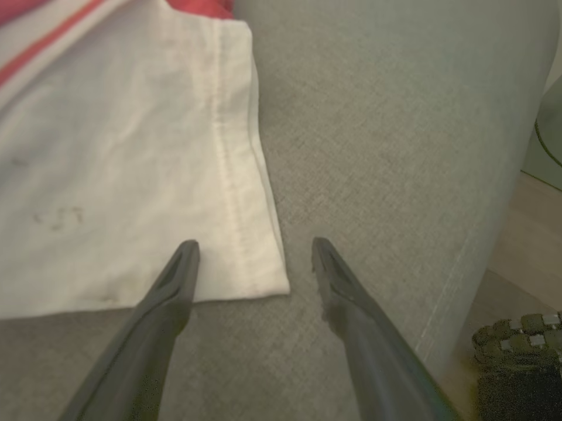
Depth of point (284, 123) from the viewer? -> 157 millimetres
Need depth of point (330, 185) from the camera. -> 147 millimetres
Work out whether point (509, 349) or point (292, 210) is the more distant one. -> point (509, 349)
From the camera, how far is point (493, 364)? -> 356 millimetres
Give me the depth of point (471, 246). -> 160 millimetres
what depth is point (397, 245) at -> 143 millimetres
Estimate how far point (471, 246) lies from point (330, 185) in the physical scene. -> 84 millimetres
